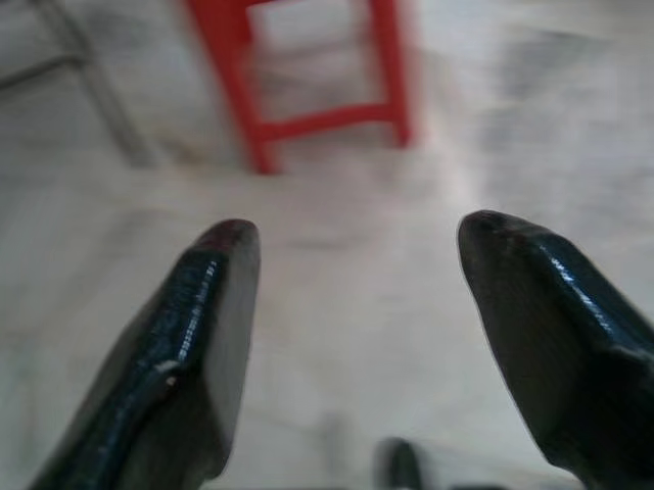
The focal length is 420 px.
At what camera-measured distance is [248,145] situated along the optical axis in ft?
2.437

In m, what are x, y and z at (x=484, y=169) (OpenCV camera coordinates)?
(0.310, -0.144, 0.805)

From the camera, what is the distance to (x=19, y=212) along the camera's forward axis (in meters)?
0.937

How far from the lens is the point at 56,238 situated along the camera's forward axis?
89.9 cm

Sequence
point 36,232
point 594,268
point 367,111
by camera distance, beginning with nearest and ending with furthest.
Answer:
point 594,268 → point 367,111 → point 36,232

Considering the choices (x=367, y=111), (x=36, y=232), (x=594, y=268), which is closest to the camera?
(x=594, y=268)

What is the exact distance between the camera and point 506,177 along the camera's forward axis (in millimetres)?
797

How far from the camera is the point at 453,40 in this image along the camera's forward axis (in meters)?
0.894

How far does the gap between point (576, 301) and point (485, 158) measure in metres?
0.818

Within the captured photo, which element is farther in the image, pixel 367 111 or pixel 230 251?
pixel 367 111

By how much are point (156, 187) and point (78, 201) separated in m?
0.191

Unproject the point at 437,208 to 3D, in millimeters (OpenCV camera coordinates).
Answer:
(215, -66, 799)

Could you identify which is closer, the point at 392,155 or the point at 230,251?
the point at 230,251

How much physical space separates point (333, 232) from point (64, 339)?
1.934 ft

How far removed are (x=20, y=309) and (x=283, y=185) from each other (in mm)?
618

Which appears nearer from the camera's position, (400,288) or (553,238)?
(553,238)

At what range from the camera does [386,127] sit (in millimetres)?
857

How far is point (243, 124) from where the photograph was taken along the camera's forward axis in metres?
0.728

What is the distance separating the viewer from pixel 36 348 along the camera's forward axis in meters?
0.838

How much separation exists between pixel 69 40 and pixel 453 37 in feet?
2.725

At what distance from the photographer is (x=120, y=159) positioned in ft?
3.059

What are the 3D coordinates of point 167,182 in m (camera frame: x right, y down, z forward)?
(-0.350, -0.133, 0.894)

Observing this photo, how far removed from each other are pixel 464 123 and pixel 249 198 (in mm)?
469
